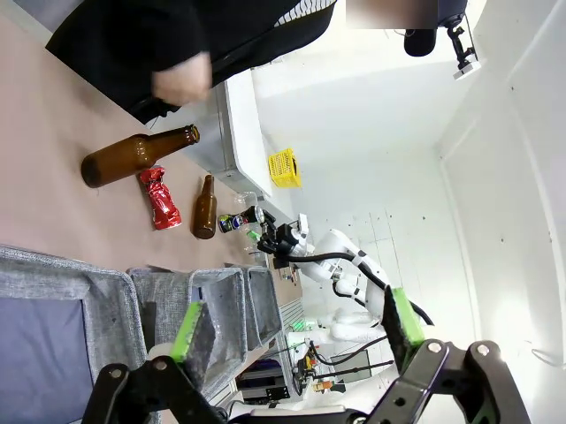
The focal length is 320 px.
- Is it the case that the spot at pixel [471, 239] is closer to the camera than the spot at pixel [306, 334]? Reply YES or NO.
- NO
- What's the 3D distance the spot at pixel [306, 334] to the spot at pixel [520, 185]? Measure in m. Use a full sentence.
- The Euclidean distance from the spot at pixel [306, 334] to the spot at pixel [520, 185] measures 1.89 metres.
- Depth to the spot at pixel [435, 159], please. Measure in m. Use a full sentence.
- The camera sees the spot at pixel [435, 159] at a depth of 3.42 metres.
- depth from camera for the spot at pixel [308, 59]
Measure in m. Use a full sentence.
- The spot at pixel [308, 59] sits 1.95 metres from the camera.
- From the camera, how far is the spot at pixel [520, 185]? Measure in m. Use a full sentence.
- Measured from the camera, the spot at pixel [520, 185] is 1.89 metres away.
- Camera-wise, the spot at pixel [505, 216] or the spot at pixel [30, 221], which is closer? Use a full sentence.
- Between the spot at pixel [505, 216] and the spot at pixel [30, 221], the one closer to the camera is the spot at pixel [30, 221].
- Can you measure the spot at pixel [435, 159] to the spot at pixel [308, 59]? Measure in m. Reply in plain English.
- Straight-line distance, the spot at pixel [435, 159] to the spot at pixel [308, 59]: 2.21 metres.
